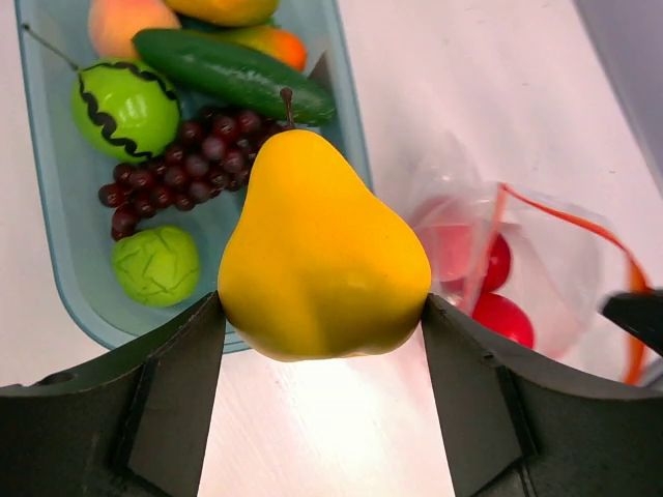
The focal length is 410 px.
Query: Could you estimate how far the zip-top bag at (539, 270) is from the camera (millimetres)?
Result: 490 mm
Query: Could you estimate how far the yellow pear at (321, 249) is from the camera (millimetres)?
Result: 125 mm
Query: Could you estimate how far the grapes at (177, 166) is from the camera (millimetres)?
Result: 341 mm
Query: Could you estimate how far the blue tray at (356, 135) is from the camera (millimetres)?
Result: 358 mm
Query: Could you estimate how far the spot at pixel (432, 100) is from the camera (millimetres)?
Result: 476 mm
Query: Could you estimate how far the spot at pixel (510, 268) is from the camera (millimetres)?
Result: 404 mm
